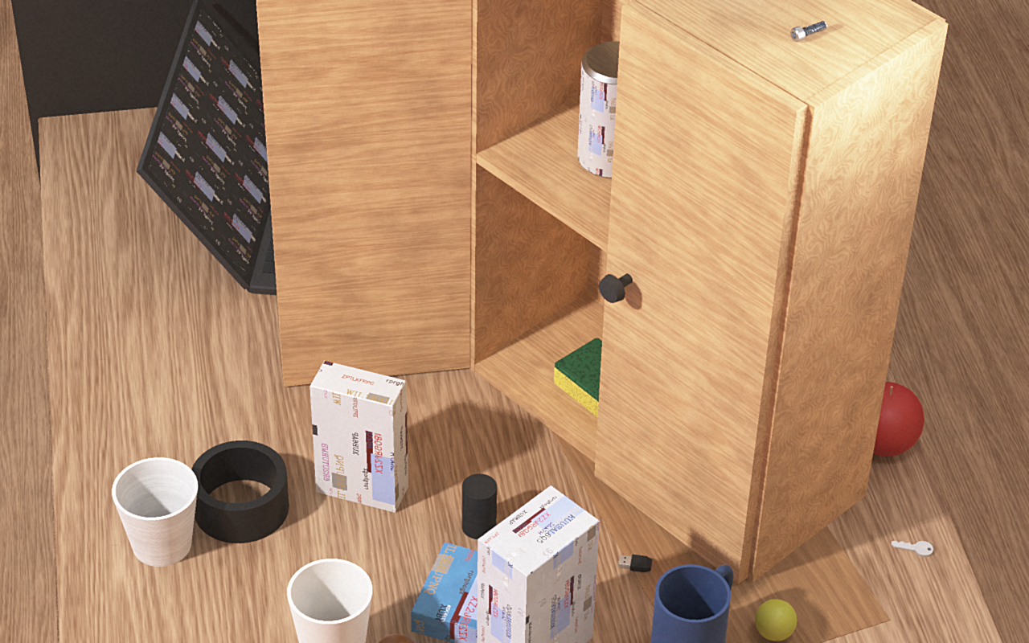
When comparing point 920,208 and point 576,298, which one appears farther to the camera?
point 920,208

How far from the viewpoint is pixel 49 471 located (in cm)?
367.4

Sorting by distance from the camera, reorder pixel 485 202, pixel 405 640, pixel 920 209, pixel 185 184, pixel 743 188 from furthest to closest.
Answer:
1. pixel 920 209
2. pixel 185 184
3. pixel 485 202
4. pixel 405 640
5. pixel 743 188

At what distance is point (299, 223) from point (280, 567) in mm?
342

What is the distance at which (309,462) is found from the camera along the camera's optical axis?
2.414 m

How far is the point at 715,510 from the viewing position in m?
2.266

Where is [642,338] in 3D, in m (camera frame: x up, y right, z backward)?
(-0.016, 0.121, -2.219)

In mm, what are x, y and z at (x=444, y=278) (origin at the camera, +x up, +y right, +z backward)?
(44, -72, -2421)

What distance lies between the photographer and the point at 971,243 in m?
4.108

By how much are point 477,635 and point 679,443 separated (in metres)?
0.267

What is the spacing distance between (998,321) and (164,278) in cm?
180.9

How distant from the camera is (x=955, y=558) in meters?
2.333

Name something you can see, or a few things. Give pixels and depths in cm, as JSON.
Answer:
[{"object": "box", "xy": [539, 574], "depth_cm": 210.2}, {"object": "ball", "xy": [776, 620], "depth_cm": 222.5}]

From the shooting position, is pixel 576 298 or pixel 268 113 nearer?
pixel 268 113

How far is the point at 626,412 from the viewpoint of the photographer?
7.550 feet

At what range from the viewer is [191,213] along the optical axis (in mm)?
2541

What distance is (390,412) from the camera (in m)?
2.268

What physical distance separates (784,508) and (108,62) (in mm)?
1027
